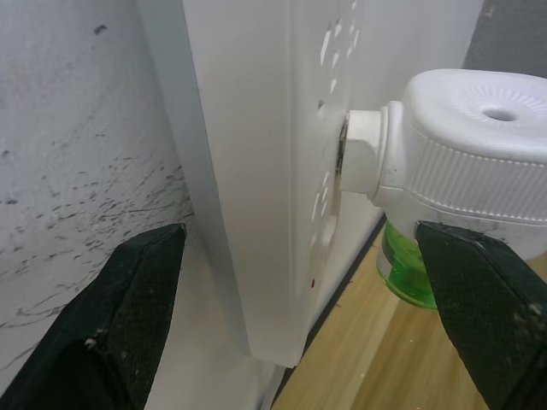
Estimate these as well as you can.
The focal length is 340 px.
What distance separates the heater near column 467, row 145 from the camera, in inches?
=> About 3.4 in.
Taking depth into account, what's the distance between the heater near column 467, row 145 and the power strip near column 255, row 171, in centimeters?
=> Close to 5.5 cm.
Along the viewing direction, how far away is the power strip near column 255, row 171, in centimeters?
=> Roughly 7.9 cm.
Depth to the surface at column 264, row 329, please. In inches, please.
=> Looks like 4.8 in.
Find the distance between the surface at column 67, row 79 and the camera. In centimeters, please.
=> I'd estimate 6.6 cm.
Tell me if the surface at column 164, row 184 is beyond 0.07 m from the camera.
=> yep
